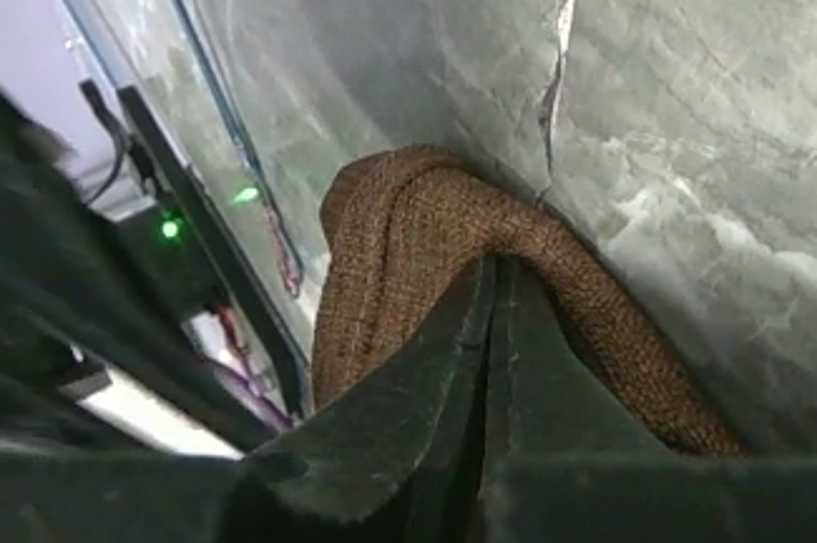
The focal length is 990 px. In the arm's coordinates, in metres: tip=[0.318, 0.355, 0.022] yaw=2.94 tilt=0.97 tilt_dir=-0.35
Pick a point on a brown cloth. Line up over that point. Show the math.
Brown cloth: at (405, 217)
Spot straight below the gripper: (547, 260)
Offset right in the picture ≈ -0.018 m
Offset up in the picture ≈ 0.002 m
Picture right, in the arm's axes = (cos(yaw), sin(yaw)) = (cos(2.94), sin(2.94)) = (-0.980, 0.200)
Picture up, in the arm's axes = (-sin(yaw), cos(yaw)) = (-0.200, -0.980)
Move = offset right × picture right + offset up × picture up = -0.018 × (-0.980, 0.200) + 0.002 × (-0.200, -0.980) = (0.017, -0.006) m
New position = tip + move = (0.318, 0.355) + (0.017, -0.006) = (0.335, 0.349) m
Length of the move = √(0.017² + (-0.006)²) = 0.018 m
Already lined up (within 0.02 m)? 0.018 < 0.02, so yes
